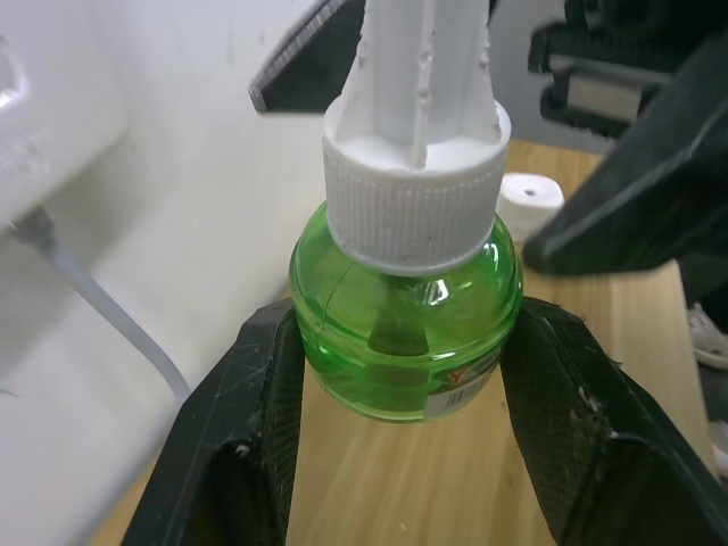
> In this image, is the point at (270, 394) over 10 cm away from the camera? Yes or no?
no
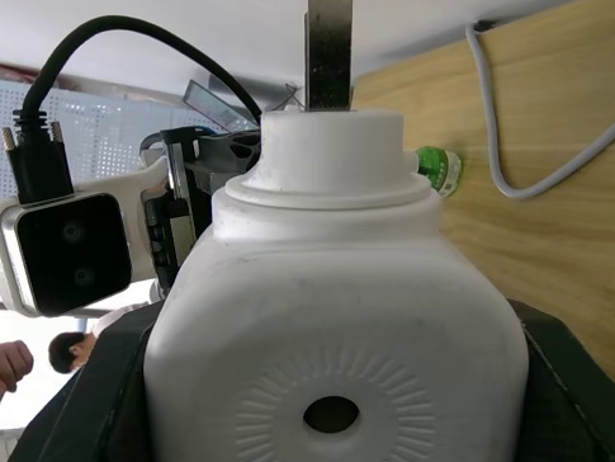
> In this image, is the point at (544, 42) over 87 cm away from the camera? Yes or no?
no
